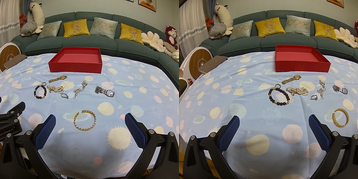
Q1. Along the viewing direction, how far away is the empty red box at column 302, row 64? Give it in cm. Answer in JSON.
A1. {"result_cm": 30.0}

Q2. Along the viewing direction, how far away is the spot at column 253, row 28? Give it in cm. Answer in JSON.
A2. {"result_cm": 120.1}

Q3. Along the viewing direction, how far away is the spot at column 263, row 69? Give it in cm. Answer in JSON.
A3. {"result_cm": 36.7}

Q4. Along the viewing direction, how far away is the green sofa at column 288, row 41? Give it in cm. Answer in JSON.
A4. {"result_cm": 87.5}

Q5. Along the viewing direction, how far away is the gold watch at column 291, row 79? Give it in cm. Answer in JSON.
A5. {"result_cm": 29.4}

